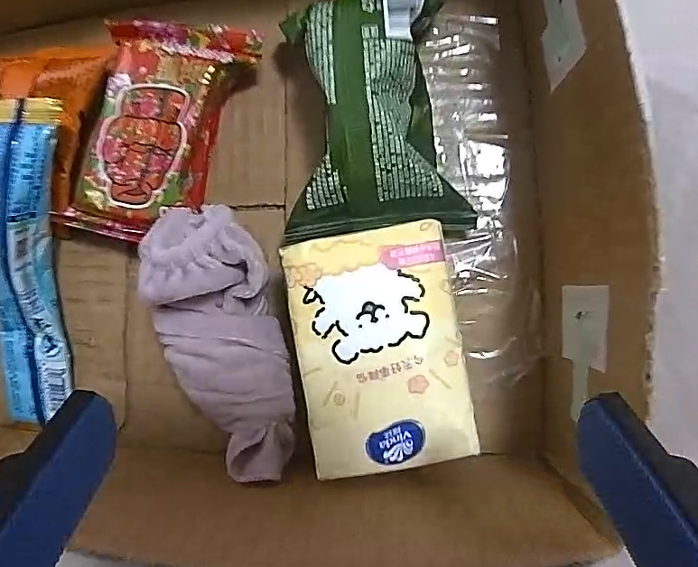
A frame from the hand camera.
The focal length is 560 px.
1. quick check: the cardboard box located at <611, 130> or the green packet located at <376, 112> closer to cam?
cardboard box
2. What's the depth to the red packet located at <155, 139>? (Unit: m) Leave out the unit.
0.23
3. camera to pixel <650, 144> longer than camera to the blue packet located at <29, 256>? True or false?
False.
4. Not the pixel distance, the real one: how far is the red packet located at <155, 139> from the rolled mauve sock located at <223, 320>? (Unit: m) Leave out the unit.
0.09
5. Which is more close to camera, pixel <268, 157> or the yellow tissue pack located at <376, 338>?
yellow tissue pack located at <376, 338>
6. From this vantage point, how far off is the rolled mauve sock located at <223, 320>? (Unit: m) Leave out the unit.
0.21
